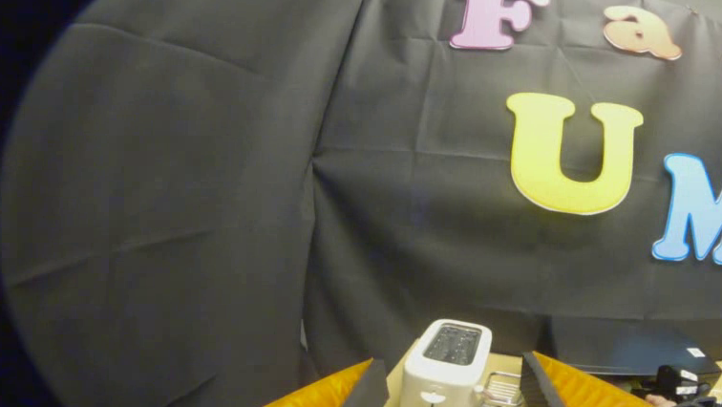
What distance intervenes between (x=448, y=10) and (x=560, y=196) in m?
0.733

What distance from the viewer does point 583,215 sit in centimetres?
56.6

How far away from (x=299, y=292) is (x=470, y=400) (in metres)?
0.514

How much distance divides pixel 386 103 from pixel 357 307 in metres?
0.641

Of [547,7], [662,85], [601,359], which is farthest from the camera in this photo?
[547,7]

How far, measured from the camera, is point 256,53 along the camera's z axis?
60.7 centimetres

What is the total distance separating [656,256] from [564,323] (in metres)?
0.333

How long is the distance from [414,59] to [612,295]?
90.3 centimetres

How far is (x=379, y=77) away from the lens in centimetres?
81.4

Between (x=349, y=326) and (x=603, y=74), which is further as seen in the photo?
(x=349, y=326)

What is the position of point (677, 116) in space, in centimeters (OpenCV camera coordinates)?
(78.1, -29.7, 43.6)

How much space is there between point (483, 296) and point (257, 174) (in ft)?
2.045

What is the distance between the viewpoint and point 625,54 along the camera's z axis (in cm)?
50.2

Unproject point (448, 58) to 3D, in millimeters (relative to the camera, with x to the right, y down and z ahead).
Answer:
(213, -465, 743)

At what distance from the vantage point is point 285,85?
693 millimetres

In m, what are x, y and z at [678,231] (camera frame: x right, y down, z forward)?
(0.756, 0.063, 0.436)

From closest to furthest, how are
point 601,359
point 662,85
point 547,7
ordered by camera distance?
point 601,359 → point 662,85 → point 547,7

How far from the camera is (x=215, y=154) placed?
0.569 metres

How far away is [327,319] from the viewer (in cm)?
85.9

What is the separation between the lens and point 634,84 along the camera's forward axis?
497 millimetres

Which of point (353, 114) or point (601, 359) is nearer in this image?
point (601, 359)

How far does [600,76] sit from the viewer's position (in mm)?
547

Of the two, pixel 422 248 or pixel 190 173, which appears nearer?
pixel 190 173
